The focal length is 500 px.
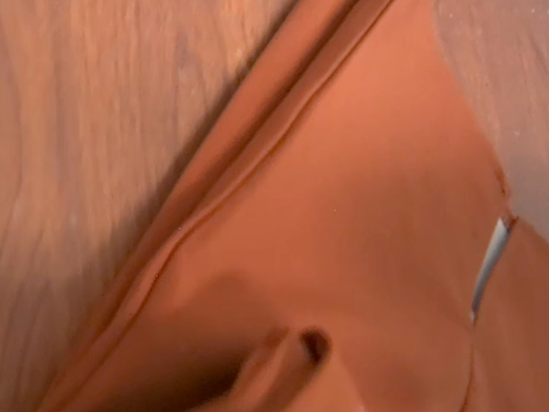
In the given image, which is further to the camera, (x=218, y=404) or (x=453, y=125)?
(x=453, y=125)

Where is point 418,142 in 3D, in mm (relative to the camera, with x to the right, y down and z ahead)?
(54, -24, 229)

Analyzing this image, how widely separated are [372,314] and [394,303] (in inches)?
0.55

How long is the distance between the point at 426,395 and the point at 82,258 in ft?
0.469

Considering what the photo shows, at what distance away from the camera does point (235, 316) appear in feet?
0.453

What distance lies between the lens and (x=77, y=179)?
0.365ft

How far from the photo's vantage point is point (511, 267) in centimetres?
27.7

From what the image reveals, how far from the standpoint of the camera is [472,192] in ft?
0.849

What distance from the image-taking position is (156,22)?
0.137m

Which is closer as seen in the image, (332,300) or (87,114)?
(87,114)

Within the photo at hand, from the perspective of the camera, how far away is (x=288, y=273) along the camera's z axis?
156 mm

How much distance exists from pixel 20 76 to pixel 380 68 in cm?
14.6

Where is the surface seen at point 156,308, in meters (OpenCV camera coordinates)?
(-0.029, 0.024, 0.120)

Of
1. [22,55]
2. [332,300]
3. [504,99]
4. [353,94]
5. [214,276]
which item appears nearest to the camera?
[22,55]

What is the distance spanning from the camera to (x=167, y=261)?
124 mm

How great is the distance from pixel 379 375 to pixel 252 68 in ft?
0.339

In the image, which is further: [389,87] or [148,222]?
[389,87]

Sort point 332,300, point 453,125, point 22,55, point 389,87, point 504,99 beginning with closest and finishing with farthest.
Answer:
1. point 22,55
2. point 332,300
3. point 389,87
4. point 453,125
5. point 504,99

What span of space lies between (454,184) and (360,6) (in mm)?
85

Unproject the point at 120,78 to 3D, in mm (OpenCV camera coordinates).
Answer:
(-40, -31, 125)

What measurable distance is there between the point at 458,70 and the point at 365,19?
3.50 inches

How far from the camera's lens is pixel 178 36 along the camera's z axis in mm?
142

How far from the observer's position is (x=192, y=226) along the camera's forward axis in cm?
13.1
